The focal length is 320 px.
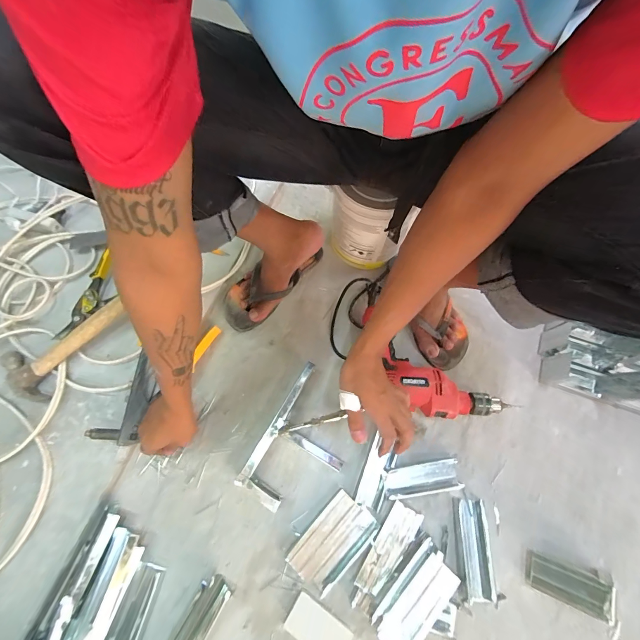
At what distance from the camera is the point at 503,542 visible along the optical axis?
521mm

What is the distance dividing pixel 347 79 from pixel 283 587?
662mm

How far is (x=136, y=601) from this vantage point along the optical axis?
497mm

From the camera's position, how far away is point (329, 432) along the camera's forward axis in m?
0.597

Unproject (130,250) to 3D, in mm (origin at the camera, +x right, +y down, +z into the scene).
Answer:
(-176, -65, 296)

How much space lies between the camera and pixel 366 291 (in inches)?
26.31

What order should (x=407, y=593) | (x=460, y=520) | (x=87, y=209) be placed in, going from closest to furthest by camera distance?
1. (x=407, y=593)
2. (x=460, y=520)
3. (x=87, y=209)

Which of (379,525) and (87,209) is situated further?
(87,209)

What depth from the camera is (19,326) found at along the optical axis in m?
0.614

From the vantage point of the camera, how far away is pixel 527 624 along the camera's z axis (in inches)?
18.73

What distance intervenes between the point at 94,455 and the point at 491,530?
68.2 centimetres

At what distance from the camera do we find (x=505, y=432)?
1.983ft

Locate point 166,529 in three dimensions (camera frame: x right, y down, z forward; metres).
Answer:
(-0.256, 0.349, 0.532)

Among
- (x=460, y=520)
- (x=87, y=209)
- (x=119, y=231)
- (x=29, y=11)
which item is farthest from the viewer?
(x=87, y=209)

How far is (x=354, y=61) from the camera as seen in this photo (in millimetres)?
204

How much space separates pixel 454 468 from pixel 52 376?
2.457 ft

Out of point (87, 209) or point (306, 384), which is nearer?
point (306, 384)

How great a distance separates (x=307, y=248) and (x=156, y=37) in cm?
41.5

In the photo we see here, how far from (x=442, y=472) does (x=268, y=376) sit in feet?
1.190

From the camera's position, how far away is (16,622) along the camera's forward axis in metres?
0.461

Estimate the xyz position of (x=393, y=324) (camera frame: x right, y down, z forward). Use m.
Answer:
(0.095, 0.006, 0.409)

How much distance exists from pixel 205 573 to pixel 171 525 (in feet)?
0.305

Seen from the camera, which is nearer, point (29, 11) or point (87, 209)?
point (29, 11)
